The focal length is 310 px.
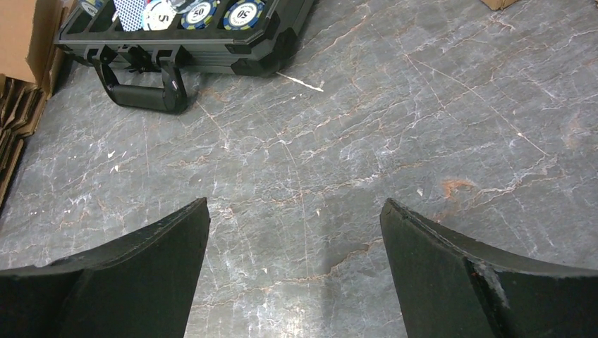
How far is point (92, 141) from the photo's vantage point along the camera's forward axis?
0.372 m

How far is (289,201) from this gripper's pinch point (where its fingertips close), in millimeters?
90

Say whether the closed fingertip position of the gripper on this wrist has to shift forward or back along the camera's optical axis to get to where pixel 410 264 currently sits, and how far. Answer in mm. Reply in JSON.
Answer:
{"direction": "back", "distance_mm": 39}

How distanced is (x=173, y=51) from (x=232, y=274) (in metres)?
0.208

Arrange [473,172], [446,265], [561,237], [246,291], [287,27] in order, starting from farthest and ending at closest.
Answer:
[287,27], [246,291], [473,172], [561,237], [446,265]

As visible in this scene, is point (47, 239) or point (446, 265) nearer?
point (446, 265)

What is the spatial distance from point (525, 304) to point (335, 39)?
0.277 metres

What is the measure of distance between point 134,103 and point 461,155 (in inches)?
13.18

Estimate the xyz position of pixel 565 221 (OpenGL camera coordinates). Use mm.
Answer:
(150, -29, -169)

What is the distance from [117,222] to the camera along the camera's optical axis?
0.300 meters

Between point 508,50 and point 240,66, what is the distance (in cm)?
21.5

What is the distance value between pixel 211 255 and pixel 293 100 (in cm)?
15.1

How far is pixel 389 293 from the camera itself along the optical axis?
188mm

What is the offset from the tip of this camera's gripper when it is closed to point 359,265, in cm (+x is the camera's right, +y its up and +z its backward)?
(4.2, -4.7, -5.1)

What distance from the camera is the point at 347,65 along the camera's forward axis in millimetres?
270

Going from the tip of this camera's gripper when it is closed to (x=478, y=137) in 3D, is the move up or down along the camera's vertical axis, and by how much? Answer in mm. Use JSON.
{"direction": "up", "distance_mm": 39}

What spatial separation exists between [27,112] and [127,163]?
232 millimetres

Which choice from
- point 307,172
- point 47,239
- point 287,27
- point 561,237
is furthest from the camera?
point 47,239

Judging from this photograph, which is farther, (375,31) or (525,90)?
(375,31)

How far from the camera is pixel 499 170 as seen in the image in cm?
19.2

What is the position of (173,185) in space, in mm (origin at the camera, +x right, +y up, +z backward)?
(-119, -15, -292)

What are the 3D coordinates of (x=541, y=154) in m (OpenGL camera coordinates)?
(0.151, 0.010, -0.187)

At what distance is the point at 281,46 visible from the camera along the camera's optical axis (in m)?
0.269

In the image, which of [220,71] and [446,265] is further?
[220,71]

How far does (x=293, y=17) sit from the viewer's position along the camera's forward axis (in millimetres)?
277

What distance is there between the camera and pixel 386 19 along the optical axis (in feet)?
0.902

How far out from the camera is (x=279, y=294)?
213mm
